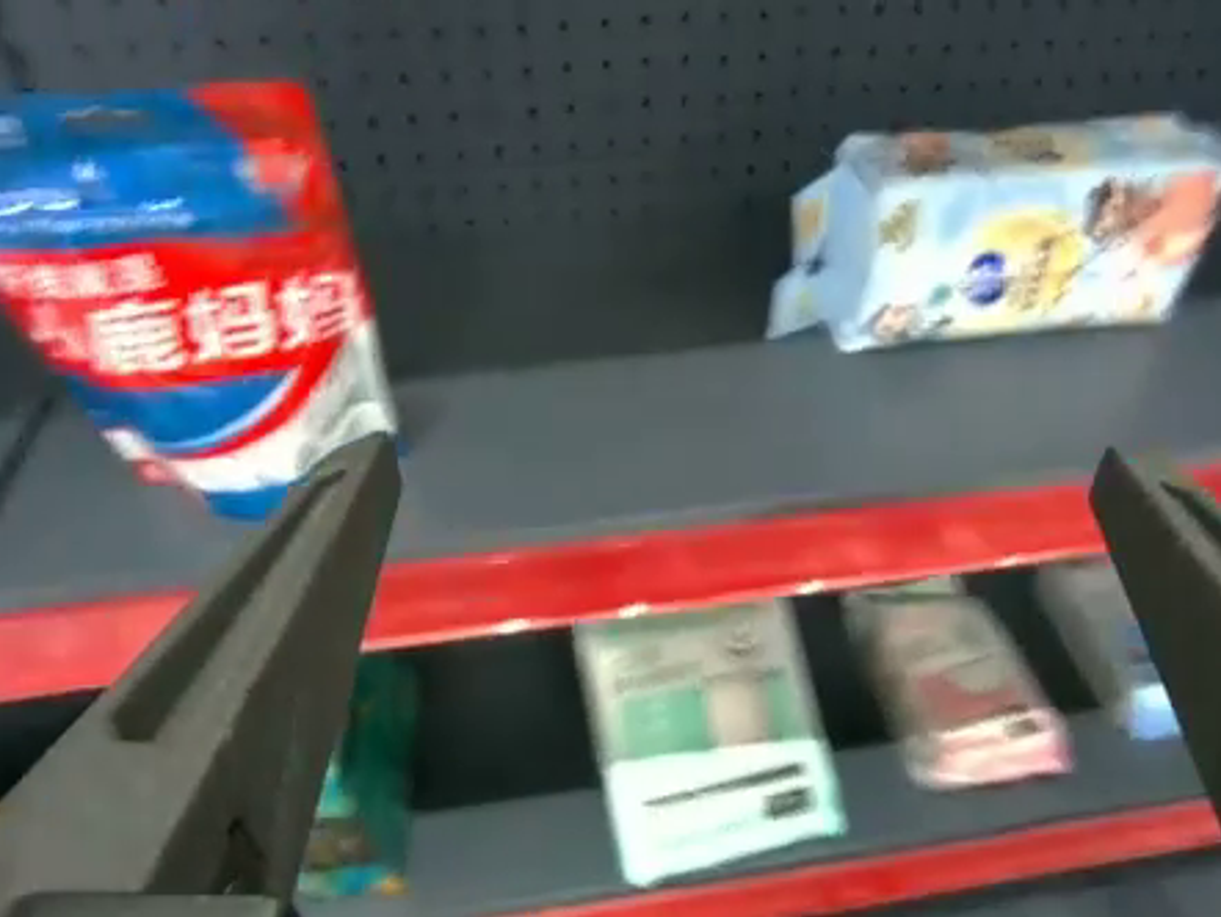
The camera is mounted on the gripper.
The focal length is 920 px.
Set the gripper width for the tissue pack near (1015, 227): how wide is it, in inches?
4.3 inches
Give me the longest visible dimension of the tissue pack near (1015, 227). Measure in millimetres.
237 millimetres
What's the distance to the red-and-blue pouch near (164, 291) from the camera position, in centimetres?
35.8 centimetres
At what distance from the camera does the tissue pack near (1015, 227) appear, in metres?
0.479 metres
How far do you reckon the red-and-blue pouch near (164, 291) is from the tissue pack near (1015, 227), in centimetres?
40.1 centimetres
